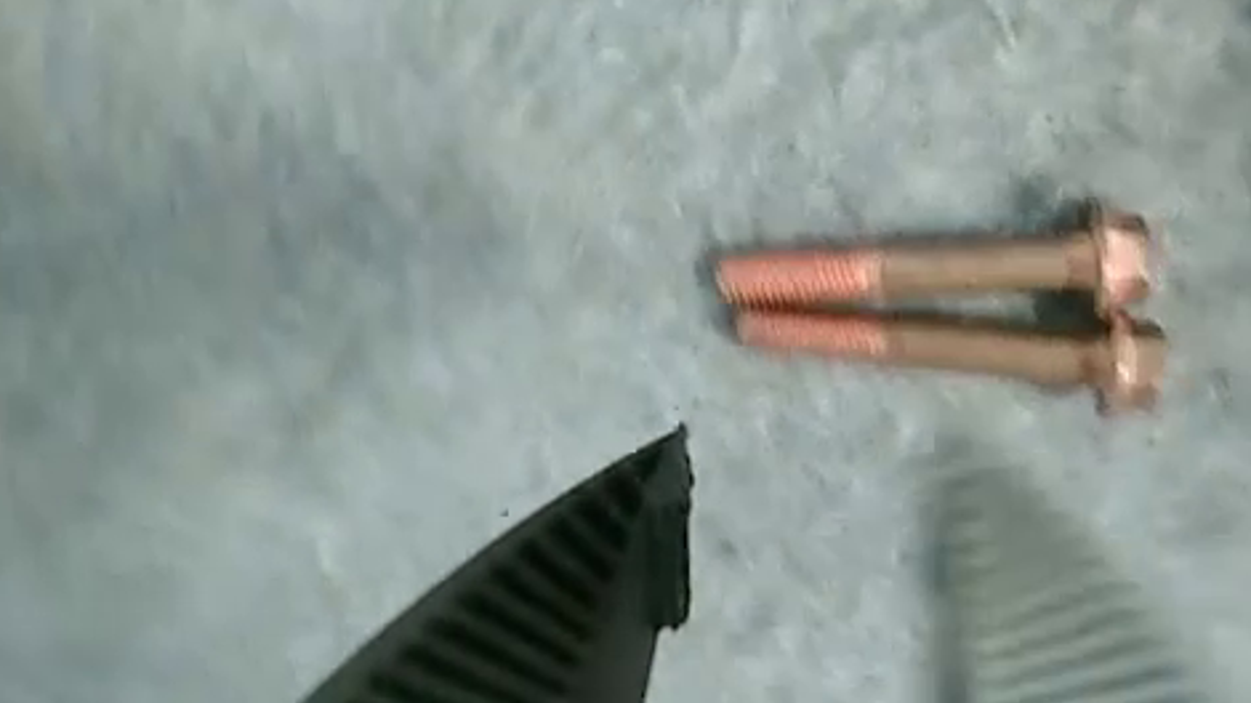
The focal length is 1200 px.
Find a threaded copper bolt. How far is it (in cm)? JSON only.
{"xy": [1103, 256], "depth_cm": 20.3}
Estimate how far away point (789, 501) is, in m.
0.235
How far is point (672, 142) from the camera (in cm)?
21.9
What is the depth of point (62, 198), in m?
0.238
